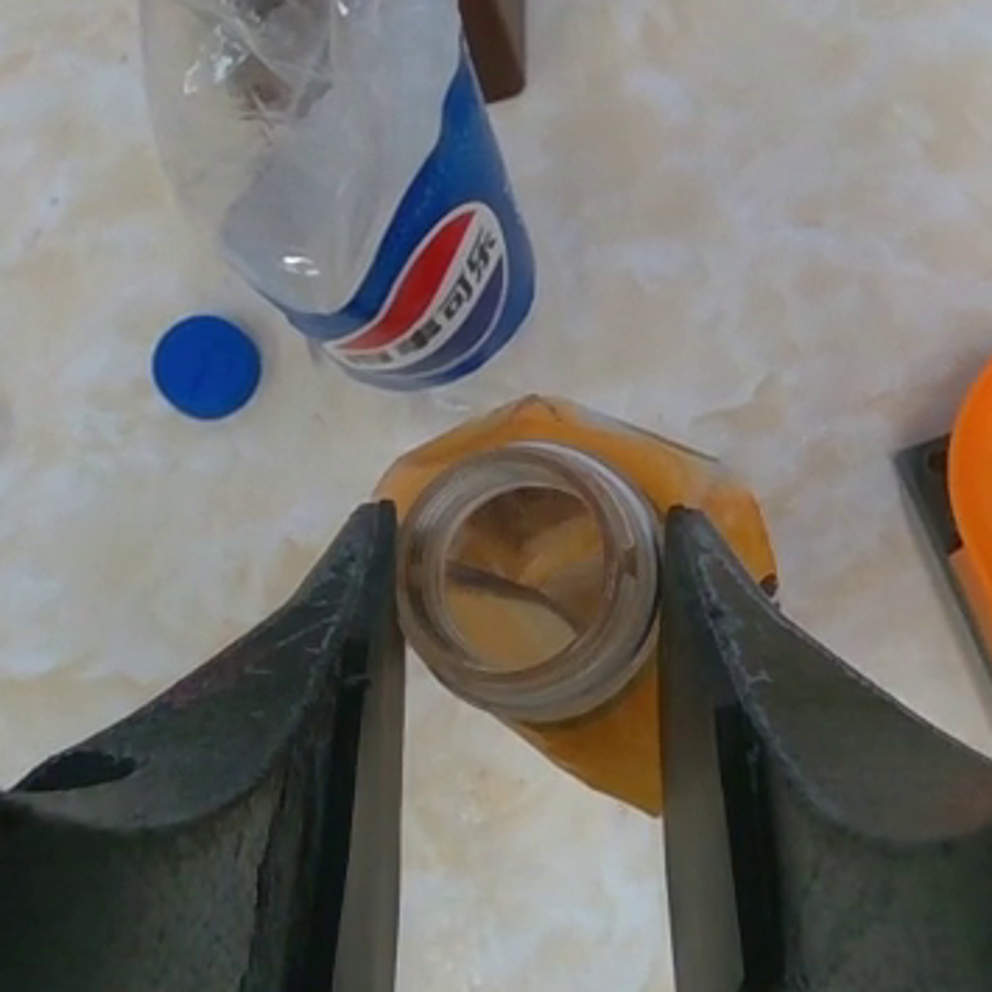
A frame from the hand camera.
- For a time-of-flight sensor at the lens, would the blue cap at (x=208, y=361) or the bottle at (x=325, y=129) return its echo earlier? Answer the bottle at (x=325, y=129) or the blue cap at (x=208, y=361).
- the bottle
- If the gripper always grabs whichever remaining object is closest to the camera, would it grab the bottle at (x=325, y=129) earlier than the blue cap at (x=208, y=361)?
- yes
